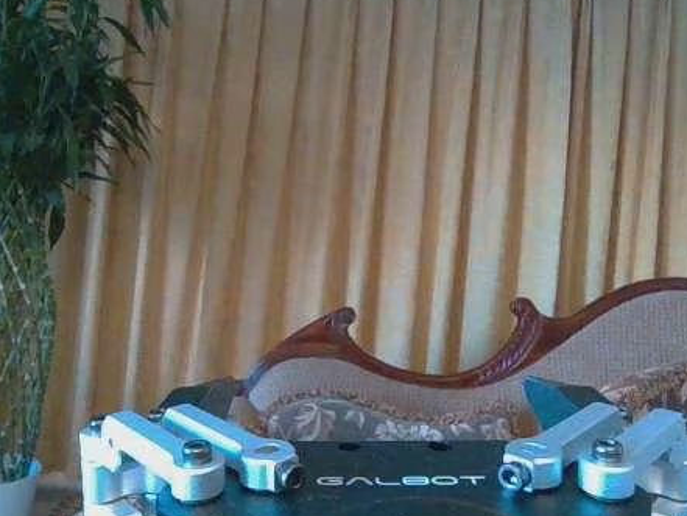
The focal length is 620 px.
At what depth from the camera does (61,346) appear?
2.448 m

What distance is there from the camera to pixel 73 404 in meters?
2.459

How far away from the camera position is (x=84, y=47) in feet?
6.116

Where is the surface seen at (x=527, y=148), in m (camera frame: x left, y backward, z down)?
(-0.737, -2.442, -0.439)

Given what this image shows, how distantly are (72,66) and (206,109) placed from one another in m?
0.861

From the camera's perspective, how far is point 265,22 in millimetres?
2468

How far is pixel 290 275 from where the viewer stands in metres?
2.468

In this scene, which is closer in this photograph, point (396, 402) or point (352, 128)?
point (396, 402)

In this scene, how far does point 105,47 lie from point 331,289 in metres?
1.335

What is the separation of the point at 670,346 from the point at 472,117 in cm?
114.0

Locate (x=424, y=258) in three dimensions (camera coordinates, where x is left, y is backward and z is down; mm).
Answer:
(-323, -2453, -1)

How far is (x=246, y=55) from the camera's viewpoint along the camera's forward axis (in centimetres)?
246.8

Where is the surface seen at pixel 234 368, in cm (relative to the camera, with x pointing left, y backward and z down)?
(42.8, -241.7, 43.2)

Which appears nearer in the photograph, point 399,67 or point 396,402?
point 396,402

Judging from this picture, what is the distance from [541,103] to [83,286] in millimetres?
1977

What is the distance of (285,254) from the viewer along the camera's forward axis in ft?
8.088

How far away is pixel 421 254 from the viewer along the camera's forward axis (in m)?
2.452

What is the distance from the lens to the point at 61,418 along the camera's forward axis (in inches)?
97.16

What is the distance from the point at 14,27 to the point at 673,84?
2390 mm

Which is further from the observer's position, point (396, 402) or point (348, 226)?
point (348, 226)

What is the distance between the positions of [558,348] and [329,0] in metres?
1.612
